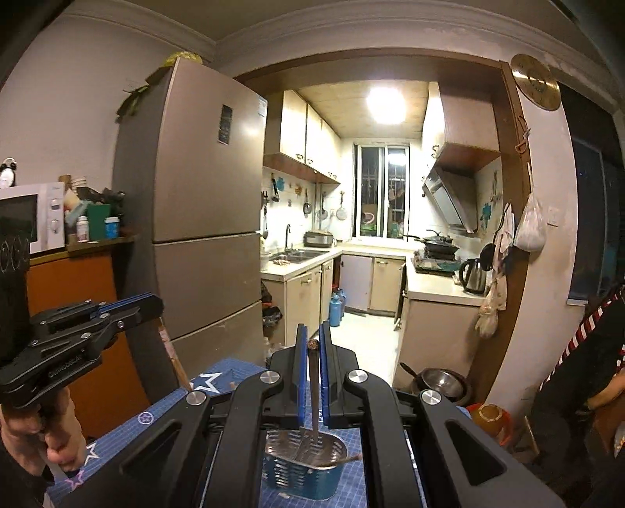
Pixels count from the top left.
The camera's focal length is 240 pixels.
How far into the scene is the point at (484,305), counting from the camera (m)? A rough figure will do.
It's roughly 1.00 meters from the lens.
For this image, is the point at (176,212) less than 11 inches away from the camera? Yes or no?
No
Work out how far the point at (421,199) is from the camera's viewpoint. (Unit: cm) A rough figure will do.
The depth is 287 centimeters.
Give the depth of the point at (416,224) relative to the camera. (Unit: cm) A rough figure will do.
298 centimeters, roughly.
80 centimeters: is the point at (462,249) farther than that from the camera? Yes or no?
Yes
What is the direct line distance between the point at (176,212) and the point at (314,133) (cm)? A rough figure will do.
Around 191 centimeters, point to point.
